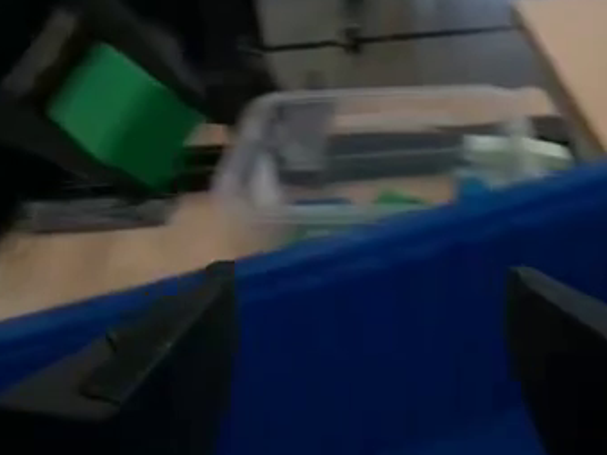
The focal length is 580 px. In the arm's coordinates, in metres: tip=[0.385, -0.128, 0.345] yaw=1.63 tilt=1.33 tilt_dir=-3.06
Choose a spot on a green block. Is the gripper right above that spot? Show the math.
Green block: at (128, 119)
Spot straight below the gripper: below the picture
Error right in the picture ≈ -0.070 m
Error up in the picture ≈ 0.074 m
Picture right, in the arm's axes = (cos(yaw), sin(yaw)) = (cos(1.63), sin(1.63)) = (-0.059, 0.998)
Picture up, in the arm's axes = (-sin(yaw), cos(yaw)) = (-0.998, -0.059)
Move = error right × picture right + error up × picture up = -0.070 × (-0.059, 0.998) + 0.074 × (-0.998, -0.059) = (-0.070, -0.074) m
Goal = tip + move = (0.385, -0.128) + (-0.070, -0.074) = (0.315, -0.202) m
Length of the move = √((-0.070)² + (-0.074)²) = 0.102 m
Lined up (within 0.02 m)? 0.102 ≥ 0.02, so no
